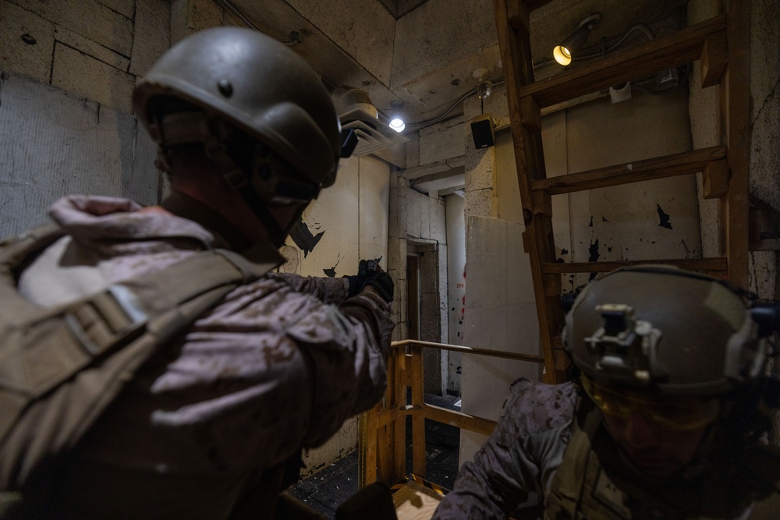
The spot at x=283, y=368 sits 40.1 centimetres from the camera.
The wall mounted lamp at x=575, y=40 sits 120.9 centimetres from the camera.
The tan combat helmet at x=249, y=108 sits 48.6 centimetres from the camera.
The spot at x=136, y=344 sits 35.7 centimetres from the camera.
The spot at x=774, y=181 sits 71.2 centimetres from the camera.
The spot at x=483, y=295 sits 136.1 centimetres from the camera.
